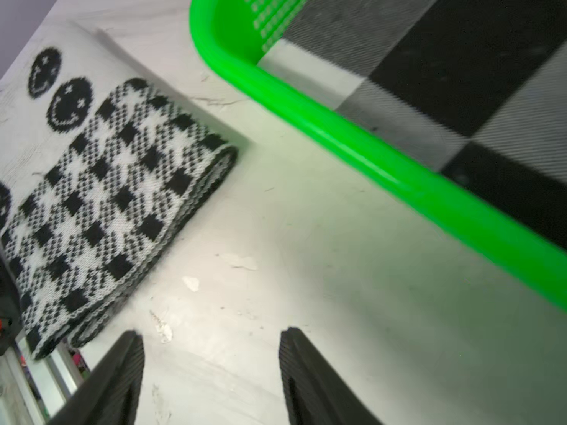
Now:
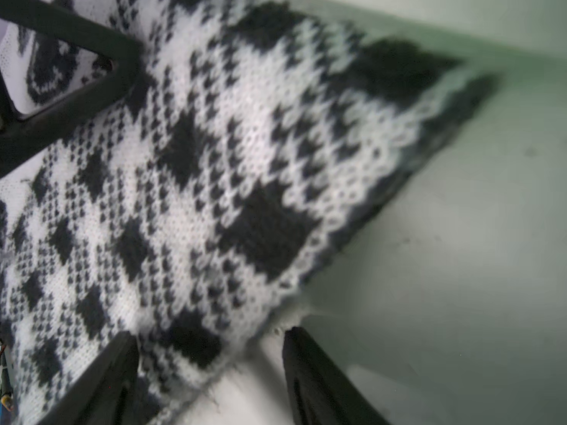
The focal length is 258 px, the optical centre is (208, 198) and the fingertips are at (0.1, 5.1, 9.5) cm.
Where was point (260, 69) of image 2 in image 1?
[180, 136]
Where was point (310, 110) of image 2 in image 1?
[192, 149]
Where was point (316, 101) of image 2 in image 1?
[194, 147]
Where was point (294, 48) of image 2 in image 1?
[190, 131]
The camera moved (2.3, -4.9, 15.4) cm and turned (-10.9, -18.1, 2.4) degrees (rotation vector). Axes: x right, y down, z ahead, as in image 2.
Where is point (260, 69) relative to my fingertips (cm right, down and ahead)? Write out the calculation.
Match in image 1: (180, 136)
Lens distortion: small, but non-square pixels can throw off triangulation
Depth by eye ≈ 8.6 cm
Right of the camera ≈ 1.7 cm
Down from the camera ≈ -4.0 cm
Offset = (right, down, depth) - fingertips = (1.7, -4.0, 8.6) - (0.1, 5.1, 9.5) = (1.6, -9.1, -0.9) cm
Is that point where the fingertips would close? no
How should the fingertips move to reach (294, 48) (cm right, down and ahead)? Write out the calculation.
Match in image 1: (190, 131)
Lens distortion: small, but non-square pixels can throw off triangulation
Depth by eye ≈ 8.2 cm
Right of the camera ≈ 2.7 cm
Down from the camera ≈ -4.5 cm
Offset = (right, down, depth) - fingertips = (2.7, -4.5, 8.2) - (0.1, 5.1, 9.5) = (2.6, -9.6, -1.3) cm
Is that point where the fingertips would close? no
